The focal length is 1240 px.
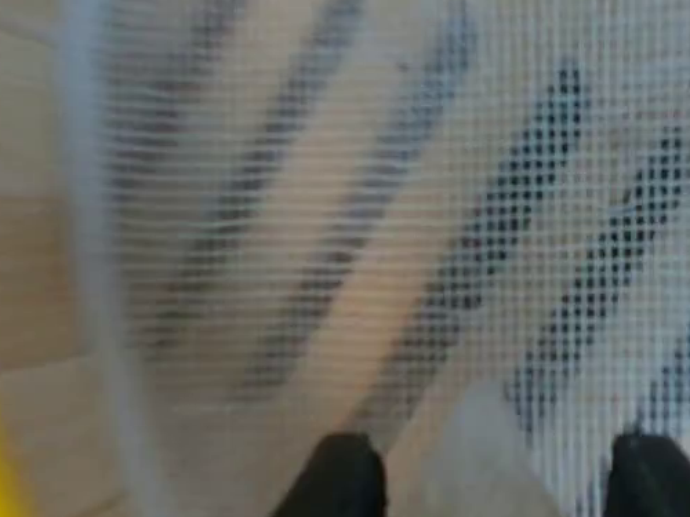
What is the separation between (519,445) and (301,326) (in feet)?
0.091

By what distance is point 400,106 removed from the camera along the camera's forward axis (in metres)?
0.138

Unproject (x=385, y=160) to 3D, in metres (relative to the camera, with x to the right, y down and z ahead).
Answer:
(0.005, -0.011, 0.138)

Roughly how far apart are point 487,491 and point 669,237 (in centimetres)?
3.3

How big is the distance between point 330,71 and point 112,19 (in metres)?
0.027

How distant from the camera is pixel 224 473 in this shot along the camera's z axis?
141 millimetres

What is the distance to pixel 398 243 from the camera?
0.137 m

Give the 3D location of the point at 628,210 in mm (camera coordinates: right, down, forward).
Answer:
(31, -5, 132)

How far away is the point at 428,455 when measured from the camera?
0.131m

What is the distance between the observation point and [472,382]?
131 millimetres

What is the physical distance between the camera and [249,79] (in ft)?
0.467

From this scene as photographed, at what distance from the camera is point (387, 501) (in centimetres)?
11.9

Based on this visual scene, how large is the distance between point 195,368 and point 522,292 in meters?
0.038

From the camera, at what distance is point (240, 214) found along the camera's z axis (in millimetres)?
143

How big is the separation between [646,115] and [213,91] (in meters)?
0.049

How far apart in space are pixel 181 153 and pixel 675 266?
5.7 cm

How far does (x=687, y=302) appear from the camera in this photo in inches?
5.13

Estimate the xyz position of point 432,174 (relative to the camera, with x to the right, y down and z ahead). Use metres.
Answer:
(0.010, -0.009, 0.137)
